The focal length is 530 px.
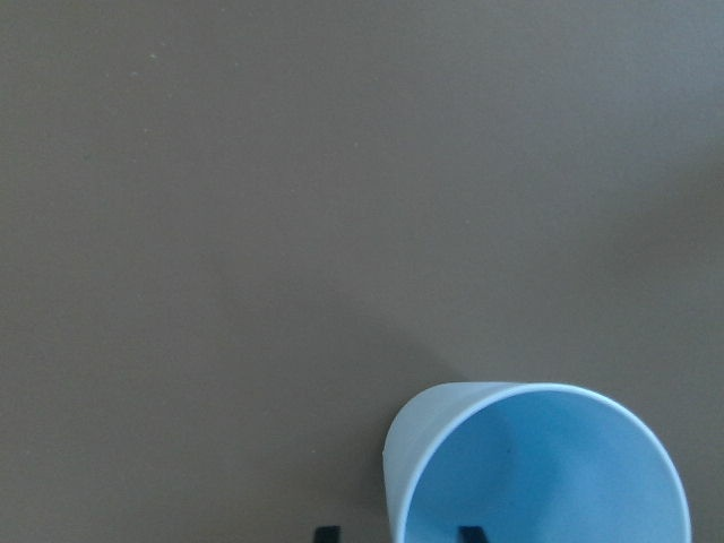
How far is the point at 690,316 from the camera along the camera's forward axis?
228mm

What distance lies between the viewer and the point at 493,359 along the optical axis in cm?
21.6

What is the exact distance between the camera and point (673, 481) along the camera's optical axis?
0.151 metres

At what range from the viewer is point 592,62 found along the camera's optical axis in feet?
0.761

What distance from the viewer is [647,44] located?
0.774ft

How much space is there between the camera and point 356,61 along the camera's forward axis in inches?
8.61

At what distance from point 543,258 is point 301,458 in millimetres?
128

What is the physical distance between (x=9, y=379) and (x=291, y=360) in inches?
4.05

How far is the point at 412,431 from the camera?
169 millimetres

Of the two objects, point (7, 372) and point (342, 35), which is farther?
point (342, 35)

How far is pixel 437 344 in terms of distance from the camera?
0.700ft

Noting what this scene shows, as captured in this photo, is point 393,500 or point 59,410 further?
point 59,410

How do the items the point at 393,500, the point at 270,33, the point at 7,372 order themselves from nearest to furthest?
the point at 393,500 < the point at 7,372 < the point at 270,33

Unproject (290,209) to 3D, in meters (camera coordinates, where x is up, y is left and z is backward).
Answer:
(0.026, 0.029, -0.210)

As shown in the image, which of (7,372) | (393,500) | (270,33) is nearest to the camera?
(393,500)

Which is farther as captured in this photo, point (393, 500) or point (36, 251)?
point (36, 251)

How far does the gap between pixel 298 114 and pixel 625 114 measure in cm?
14.3

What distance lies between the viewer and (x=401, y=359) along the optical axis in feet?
0.693

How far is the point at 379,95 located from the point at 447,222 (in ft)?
0.196

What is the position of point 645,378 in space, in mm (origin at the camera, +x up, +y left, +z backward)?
(-44, -120, -223)

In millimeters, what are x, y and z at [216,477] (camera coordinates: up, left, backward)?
(-77, 55, -199)

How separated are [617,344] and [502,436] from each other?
0.063 metres

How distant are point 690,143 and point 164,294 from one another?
9.25 inches
